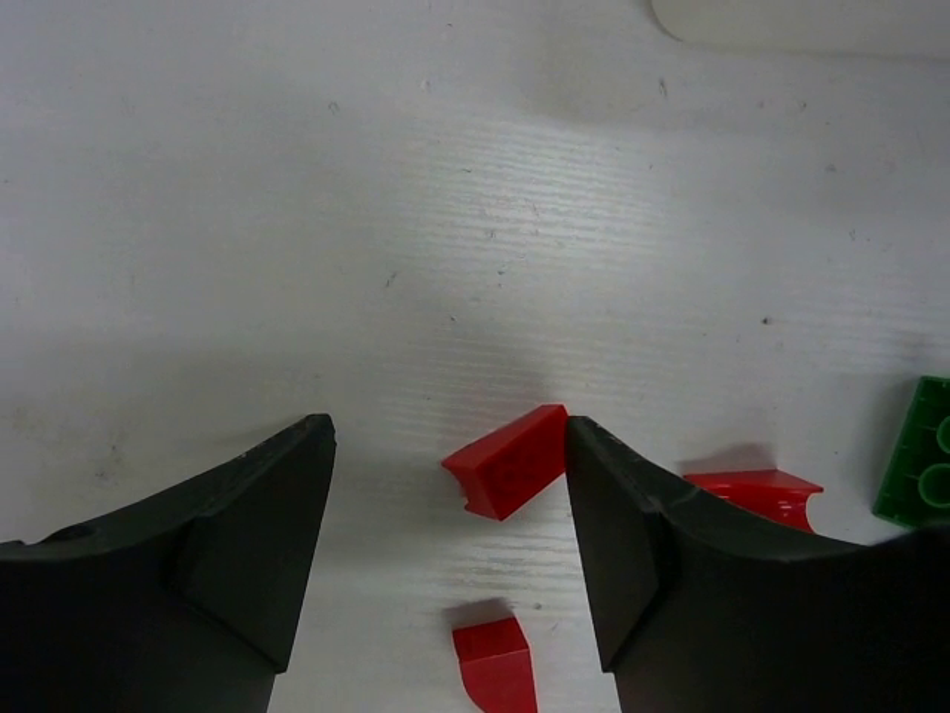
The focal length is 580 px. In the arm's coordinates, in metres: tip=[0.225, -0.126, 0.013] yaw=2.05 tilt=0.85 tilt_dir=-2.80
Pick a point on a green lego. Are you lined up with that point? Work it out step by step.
Green lego: pixel (915, 489)
Spot straight below the gripper: (451, 423)
Offset right in the picture ≈ 0.143 m
Offset up in the picture ≈ -0.024 m
Picture right, in the arm's axes = (cos(yaw), sin(yaw)) = (cos(2.05), sin(2.05)) = (-0.461, 0.887)
Picture up, in the arm's axes = (-sin(yaw), cos(yaw)) = (-0.887, -0.461)
Move = offset right × picture right + offset up × picture up = 0.143 × (-0.461, 0.887) + (-0.024) × (-0.887, -0.461) = (-0.045, 0.138) m
New position = tip + move = (0.225, -0.126) + (-0.045, 0.138) = (0.180, 0.012) m
Distance to move = √((-0.045)² + 0.138²) = 0.145 m
Lined up (within 0.02 m)? 0.145 ≥ 0.02, so no
